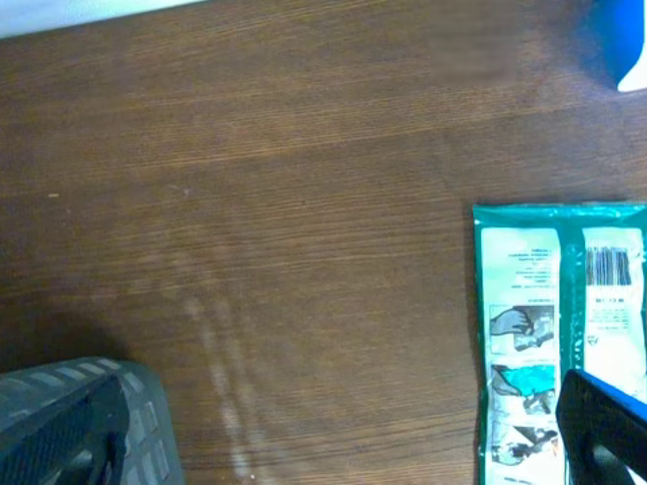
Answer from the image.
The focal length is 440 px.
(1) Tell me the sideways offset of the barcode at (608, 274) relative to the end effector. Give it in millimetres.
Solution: Best guess: 209 mm to the right.
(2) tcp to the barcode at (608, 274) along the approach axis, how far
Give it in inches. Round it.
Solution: About 9 in along the axis.
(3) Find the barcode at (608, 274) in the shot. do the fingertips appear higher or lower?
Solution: The fingertips are lower in the shot.
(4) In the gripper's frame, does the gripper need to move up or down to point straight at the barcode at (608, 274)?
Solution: It's down in the gripper's frame.
